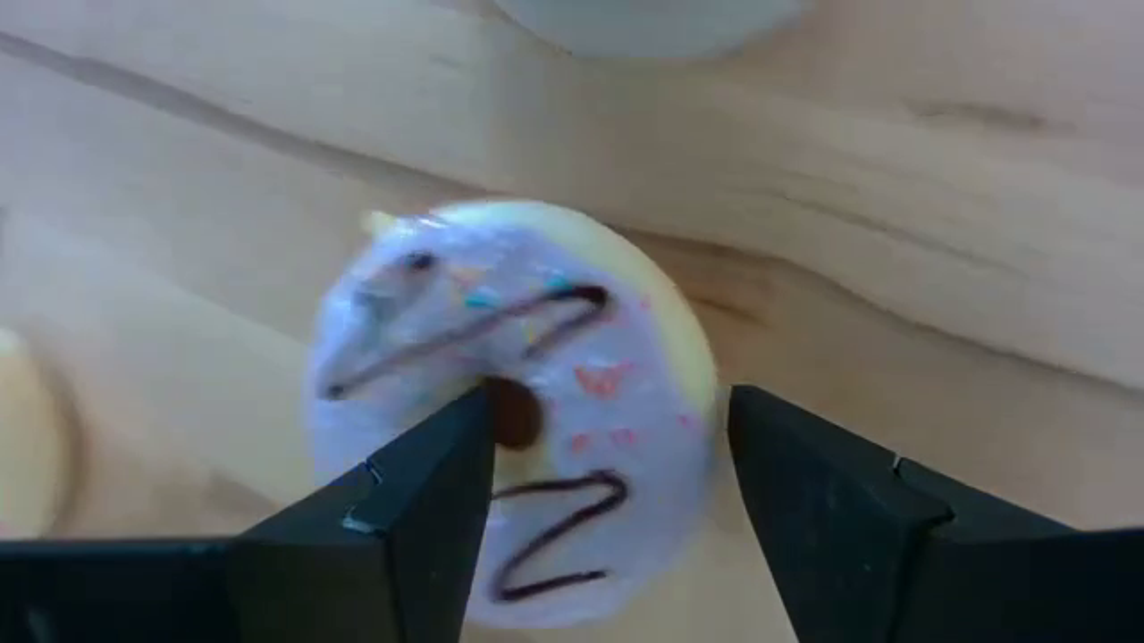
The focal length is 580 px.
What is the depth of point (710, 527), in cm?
12.7
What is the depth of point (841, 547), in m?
0.07
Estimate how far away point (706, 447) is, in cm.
10.5
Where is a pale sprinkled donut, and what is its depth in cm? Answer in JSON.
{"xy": [510, 402], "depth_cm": 10.9}
